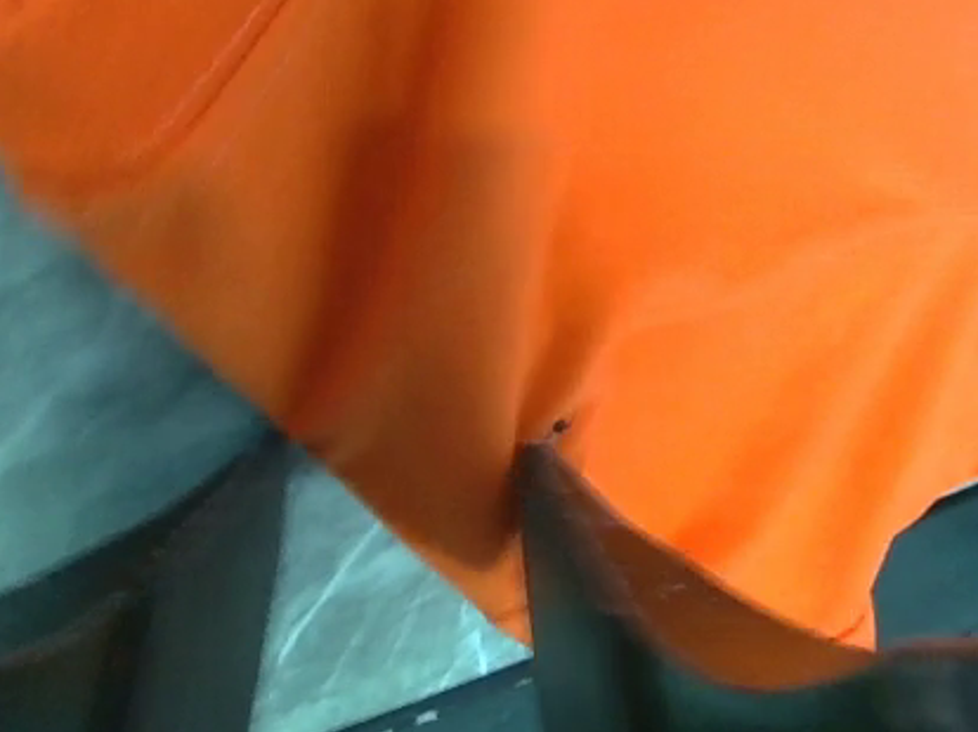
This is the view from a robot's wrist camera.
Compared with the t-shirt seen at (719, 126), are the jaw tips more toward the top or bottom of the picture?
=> bottom
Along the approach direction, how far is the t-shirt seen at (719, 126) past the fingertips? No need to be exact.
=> 43 millimetres
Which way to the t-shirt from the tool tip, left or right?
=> right
